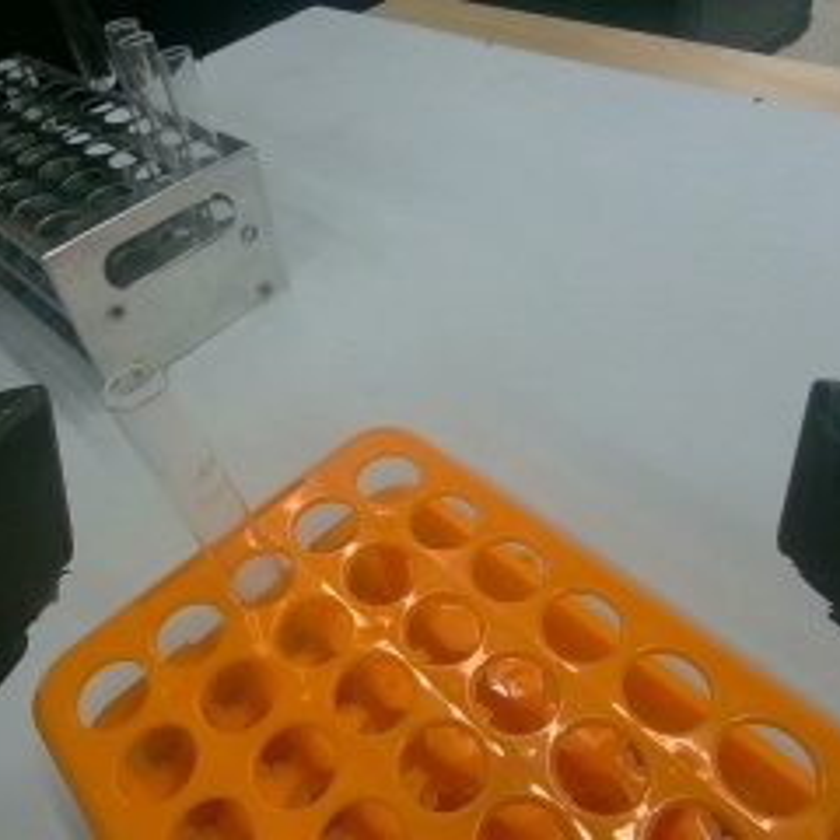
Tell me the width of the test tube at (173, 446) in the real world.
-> 12 millimeters.
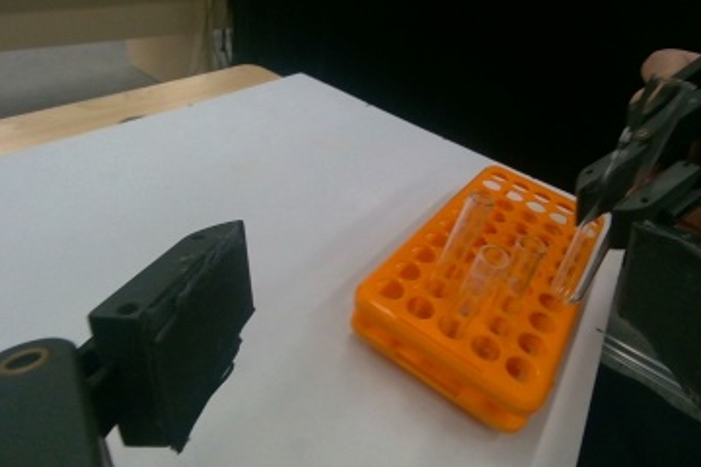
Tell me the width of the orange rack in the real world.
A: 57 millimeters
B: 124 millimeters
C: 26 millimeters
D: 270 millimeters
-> B
